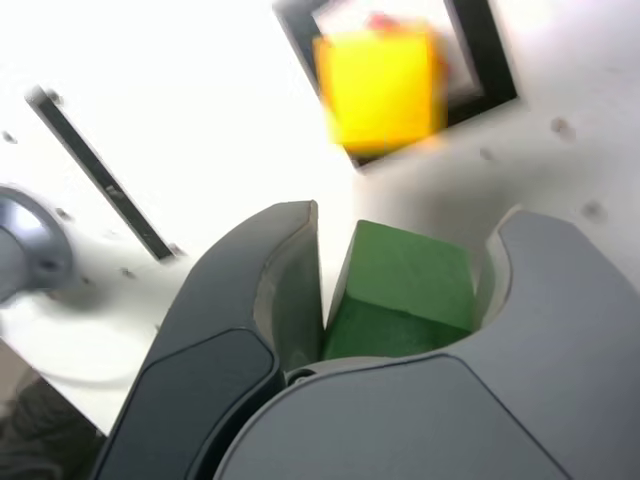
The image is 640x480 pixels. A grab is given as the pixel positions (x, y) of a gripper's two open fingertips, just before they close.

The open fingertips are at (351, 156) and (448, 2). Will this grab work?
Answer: Yes

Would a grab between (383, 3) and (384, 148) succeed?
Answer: Yes

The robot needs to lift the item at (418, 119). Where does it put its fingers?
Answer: [[316, 89], [464, 73]]

